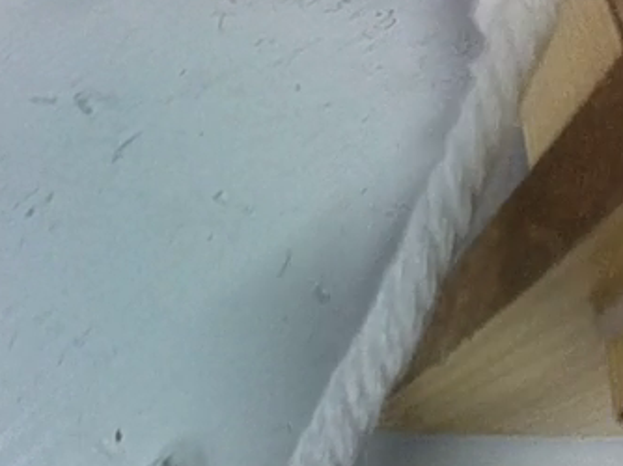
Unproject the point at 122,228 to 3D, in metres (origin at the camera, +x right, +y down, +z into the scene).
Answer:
(-0.036, -0.001, 0.119)

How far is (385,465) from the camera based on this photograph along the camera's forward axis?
4.17 inches

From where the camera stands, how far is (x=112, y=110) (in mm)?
130

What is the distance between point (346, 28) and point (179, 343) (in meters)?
0.085

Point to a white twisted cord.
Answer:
(398, 297)

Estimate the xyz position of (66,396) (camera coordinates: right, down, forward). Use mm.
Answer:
(-42, 28, 103)

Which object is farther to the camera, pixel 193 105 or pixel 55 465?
pixel 193 105

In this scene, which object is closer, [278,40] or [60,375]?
[60,375]

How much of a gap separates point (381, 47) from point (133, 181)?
67 mm

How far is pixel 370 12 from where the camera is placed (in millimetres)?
153

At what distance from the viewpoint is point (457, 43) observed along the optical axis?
0.153 meters

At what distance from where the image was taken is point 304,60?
14.3 cm

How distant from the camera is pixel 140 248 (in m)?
0.117

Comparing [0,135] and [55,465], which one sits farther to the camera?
[0,135]

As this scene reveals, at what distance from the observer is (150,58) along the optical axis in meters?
0.138

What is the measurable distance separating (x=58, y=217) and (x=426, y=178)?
0.246 feet

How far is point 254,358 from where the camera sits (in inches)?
4.37

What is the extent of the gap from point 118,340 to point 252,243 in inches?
1.22
